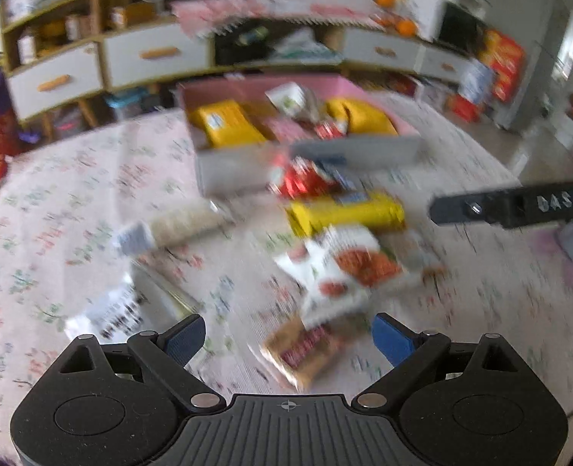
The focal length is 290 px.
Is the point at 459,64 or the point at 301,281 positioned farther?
the point at 459,64

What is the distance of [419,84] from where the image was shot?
49.29 inches

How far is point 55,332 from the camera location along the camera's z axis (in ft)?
0.487

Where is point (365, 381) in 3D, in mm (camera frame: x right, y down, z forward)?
(48, 91, 153)

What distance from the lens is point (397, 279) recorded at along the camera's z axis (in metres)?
0.166

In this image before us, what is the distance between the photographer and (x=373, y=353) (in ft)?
0.545

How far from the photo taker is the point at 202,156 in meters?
0.210

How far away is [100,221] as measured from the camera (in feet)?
0.729

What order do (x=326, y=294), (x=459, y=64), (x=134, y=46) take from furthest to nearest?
(x=459, y=64), (x=134, y=46), (x=326, y=294)

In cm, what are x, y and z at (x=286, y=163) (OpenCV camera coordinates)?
(0.0, -6.2, 24.7)

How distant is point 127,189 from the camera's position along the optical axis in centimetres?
25.1

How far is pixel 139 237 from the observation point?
187 millimetres

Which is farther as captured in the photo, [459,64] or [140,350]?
[459,64]

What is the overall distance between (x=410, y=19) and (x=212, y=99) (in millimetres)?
1366

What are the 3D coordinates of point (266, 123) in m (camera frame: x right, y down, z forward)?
(-0.022, -0.117, 0.288)

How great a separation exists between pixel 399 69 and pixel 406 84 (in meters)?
0.214

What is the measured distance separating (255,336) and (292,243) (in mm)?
80

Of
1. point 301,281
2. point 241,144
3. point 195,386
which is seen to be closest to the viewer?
point 195,386

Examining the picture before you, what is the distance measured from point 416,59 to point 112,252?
4.991ft

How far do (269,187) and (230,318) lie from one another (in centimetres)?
13.0

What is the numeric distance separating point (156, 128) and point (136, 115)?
2.501 feet

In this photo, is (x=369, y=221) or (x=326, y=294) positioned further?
(x=369, y=221)

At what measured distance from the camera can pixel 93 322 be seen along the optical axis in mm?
146
